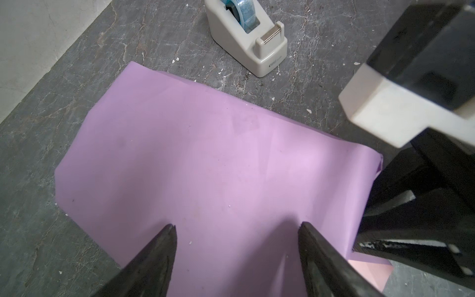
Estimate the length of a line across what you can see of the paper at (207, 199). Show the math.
Actual span ≈ 28.9 cm
Edge pixels: (70, 147), (392, 269)
Span in the image = sqrt((392 - 70)^2 + (269 - 147)^2) = 344 px
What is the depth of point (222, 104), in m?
0.128
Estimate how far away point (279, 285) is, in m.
0.090
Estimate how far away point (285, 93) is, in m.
0.210
